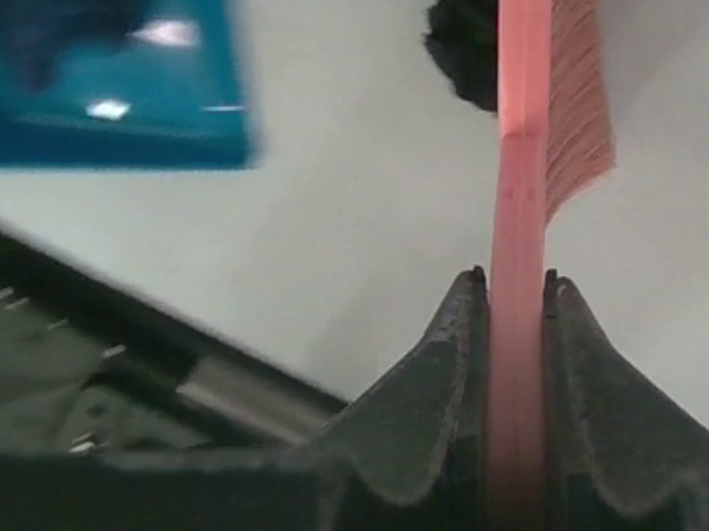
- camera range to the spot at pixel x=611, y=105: 0.266m
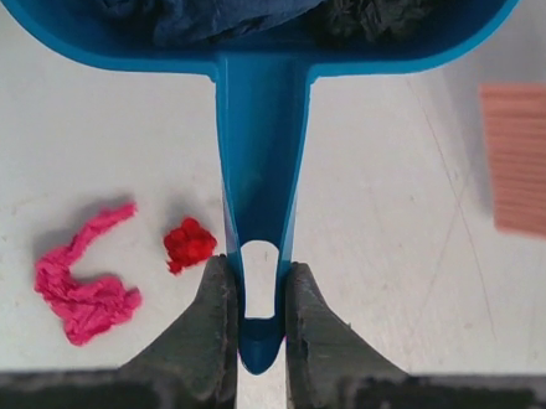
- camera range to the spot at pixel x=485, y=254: 0.410m
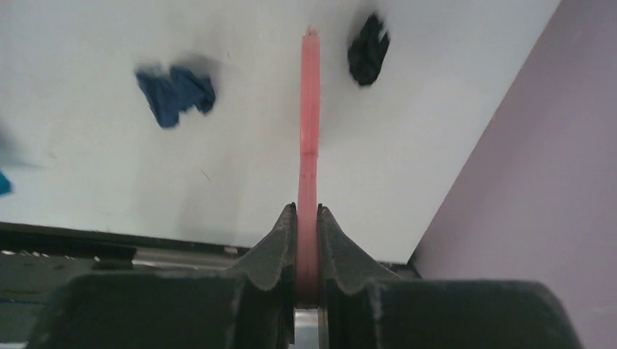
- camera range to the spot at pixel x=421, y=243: 0.462m
